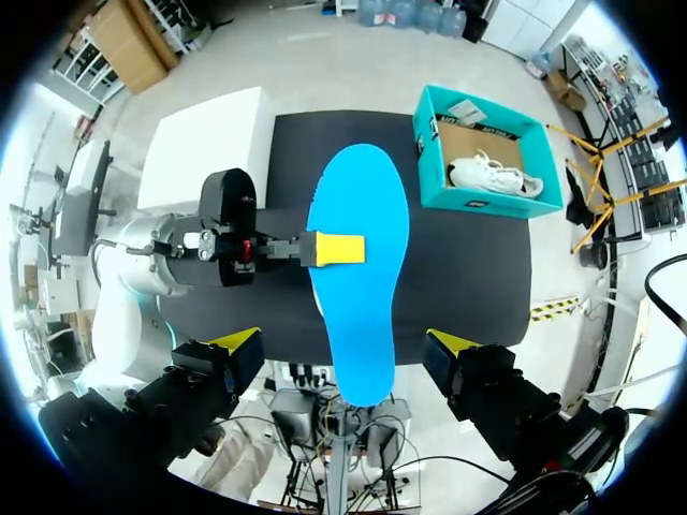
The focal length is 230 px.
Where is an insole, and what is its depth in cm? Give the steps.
Position in the image: (359, 199)
Edges: (310, 275), (398, 275)
Size in pixels = 398 - 310 = 88 px
Actual size: about 7.5 cm
Distance from the camera = focal length * actual size / size in pixels = 230 * 7.5 / 88 = 19.6 cm
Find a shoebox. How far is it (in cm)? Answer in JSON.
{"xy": [454, 128], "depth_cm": 55.7}
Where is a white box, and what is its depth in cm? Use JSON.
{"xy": [220, 134], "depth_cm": 43.6}
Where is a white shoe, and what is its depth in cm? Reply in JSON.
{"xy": [480, 172], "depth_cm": 48.2}
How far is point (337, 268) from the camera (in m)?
0.190
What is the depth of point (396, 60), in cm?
140.6
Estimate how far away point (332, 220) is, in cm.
19.3
